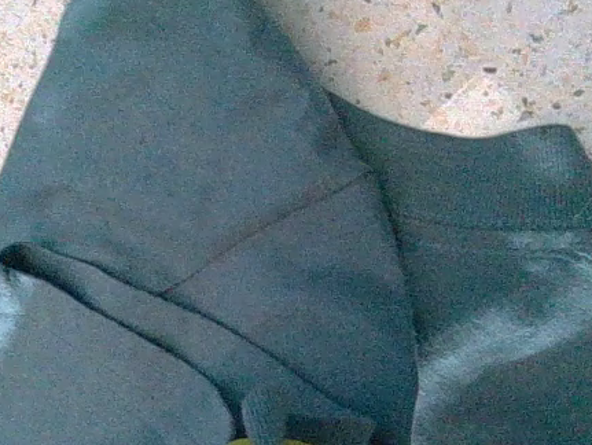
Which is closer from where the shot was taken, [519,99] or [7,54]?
[519,99]

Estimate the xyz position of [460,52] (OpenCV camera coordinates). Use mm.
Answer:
(44, -46, 153)

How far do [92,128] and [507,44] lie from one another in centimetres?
12.5

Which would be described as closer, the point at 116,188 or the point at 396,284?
the point at 396,284

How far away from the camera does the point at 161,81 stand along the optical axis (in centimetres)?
16.8

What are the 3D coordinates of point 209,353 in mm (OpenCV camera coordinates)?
(-26, 39, 158)

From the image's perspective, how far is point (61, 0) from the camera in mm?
214

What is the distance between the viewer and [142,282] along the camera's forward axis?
0.553 ft

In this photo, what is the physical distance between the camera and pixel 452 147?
0.490 ft

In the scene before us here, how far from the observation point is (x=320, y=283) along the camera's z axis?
15.1 cm

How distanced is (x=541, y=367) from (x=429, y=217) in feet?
0.15

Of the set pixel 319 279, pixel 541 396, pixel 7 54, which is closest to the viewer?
pixel 541 396

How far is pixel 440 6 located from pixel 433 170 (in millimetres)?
46

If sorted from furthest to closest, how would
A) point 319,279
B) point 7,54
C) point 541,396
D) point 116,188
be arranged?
1. point 7,54
2. point 116,188
3. point 319,279
4. point 541,396

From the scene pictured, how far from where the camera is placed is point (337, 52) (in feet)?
0.55

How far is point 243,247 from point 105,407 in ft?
0.22

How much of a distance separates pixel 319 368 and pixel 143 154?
85 millimetres

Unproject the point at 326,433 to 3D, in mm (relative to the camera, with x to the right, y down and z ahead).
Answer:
(8, 54, 134)

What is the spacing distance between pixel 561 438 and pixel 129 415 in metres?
0.12

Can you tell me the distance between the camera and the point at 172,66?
0.549ft

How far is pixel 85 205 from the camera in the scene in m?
0.17

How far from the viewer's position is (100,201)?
173mm

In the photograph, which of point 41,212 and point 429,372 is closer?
point 429,372
